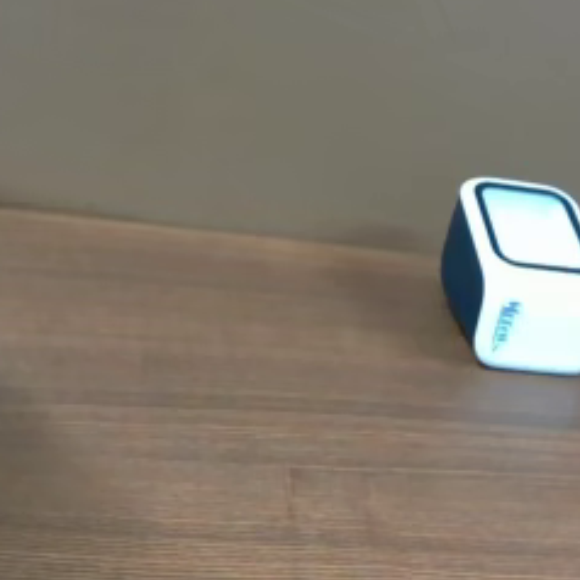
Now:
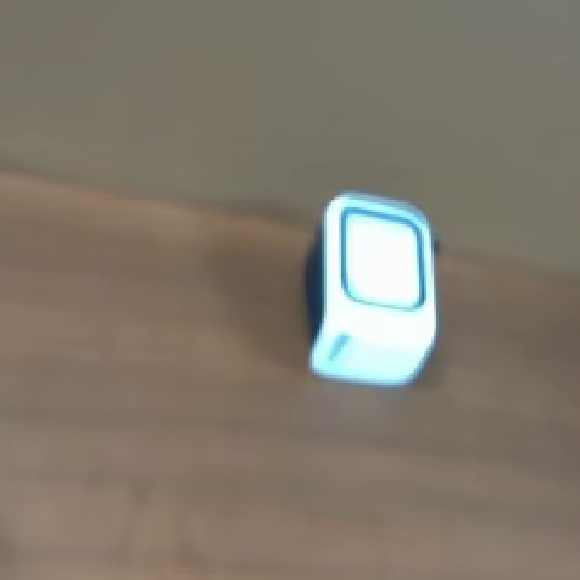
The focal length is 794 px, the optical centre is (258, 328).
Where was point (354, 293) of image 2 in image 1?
[512, 258]
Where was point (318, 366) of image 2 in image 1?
[483, 353]
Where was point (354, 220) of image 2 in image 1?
[492, 194]
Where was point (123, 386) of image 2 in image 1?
[257, 376]
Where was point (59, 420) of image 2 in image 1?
[187, 406]
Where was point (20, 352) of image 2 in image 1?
[134, 349]
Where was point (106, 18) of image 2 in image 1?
[200, 24]
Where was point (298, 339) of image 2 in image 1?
[452, 338]
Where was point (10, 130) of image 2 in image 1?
[107, 168]
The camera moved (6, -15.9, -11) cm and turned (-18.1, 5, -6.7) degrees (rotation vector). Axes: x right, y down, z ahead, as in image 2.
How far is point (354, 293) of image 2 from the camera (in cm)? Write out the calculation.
Same point in image 1: (512, 258)
Lens distortion: small
With the camera's turn undone = (512, 258) rotated by (18.1, -5, 6.7) degrees = (475, 24)
Shift in y = 24 - 293 = -269 px
Pixels from centre = 24 - 328 = -304 px
Depth = (focal length * move down - pixels from centre * move ahead) / shift = (794 * (-15.9) - (-304) * (-11)) / (-269) = (-12624.6 - 3344) / (-269) = -15968.6 / (-269) = 59.4 cm
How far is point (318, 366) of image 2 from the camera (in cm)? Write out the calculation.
Same point in image 1: (483, 353)
Lens distortion: small
With the camera's turn undone = (483, 353) rotated by (18.1, -5, 6.7) degrees = (426, 122)
Shift in y = 122 - 366 = -244 px
Pixels from centre = 122 - 328 = -206 px
Depth = (focal length * move down - pixels from centre * move ahead) / shift = (794 * (-15.9) - (-206) * (-11)) / (-244) = (-12624.6 - 2266) / (-244) = -14890.6 / (-244) = 61.0 cm
